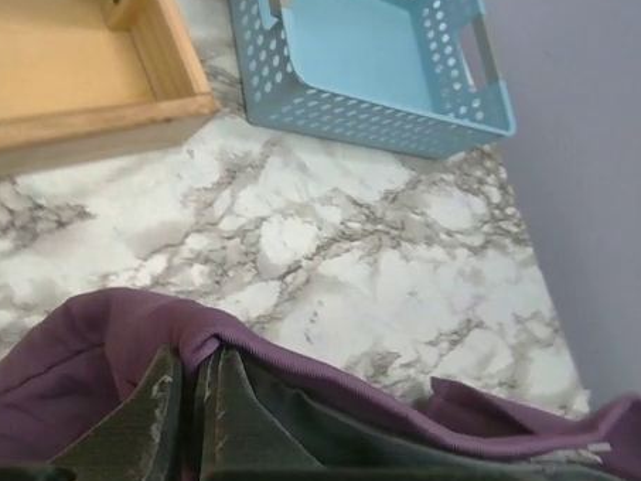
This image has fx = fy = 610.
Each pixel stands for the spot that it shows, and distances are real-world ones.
dist the spot at pixel 350,48 to the spot at pixel 487,123	16.4cm
measured depth of the spot at pixel 518,262	76.3cm
the spot at pixel 350,48 z-depth	66.0cm
